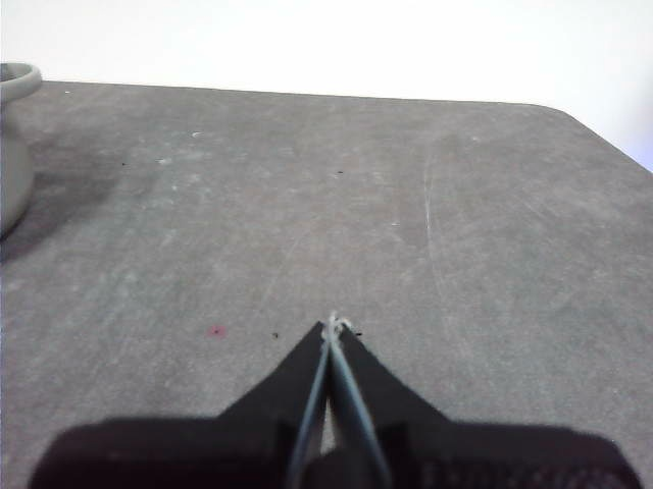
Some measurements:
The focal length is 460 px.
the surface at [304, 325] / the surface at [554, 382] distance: 15.2 centimetres
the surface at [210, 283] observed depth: 32.2 centimetres
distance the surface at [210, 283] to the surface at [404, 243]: 15.9 centimetres
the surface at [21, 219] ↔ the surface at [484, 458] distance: 42.0 centimetres
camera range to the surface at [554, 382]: 26.9 centimetres
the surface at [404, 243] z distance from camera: 38.1 centimetres
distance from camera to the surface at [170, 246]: 35.6 centimetres
